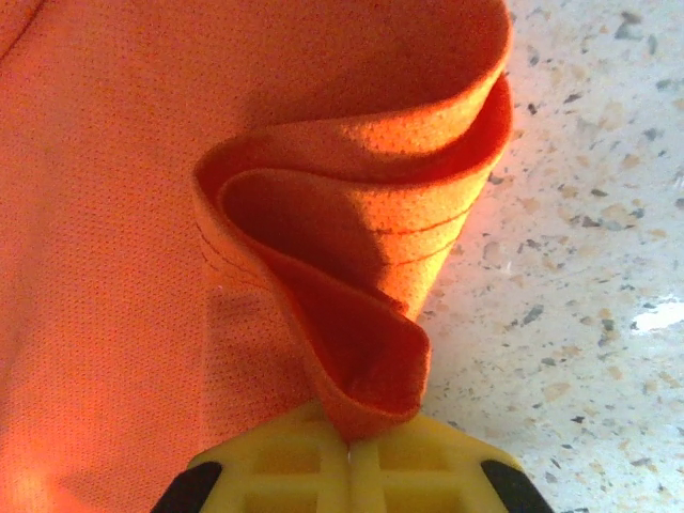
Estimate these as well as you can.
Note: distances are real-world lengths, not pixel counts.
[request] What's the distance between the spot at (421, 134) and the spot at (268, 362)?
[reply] 5.6 cm.
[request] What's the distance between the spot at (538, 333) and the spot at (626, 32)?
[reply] 5.1 cm.
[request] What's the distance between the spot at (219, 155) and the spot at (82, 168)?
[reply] 4.1 cm.
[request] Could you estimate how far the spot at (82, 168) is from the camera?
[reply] 9.8 cm.
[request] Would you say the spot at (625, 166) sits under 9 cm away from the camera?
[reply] Yes.
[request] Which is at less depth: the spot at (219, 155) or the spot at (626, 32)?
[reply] The spot at (626, 32).
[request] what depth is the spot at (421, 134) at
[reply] 7.2 cm.
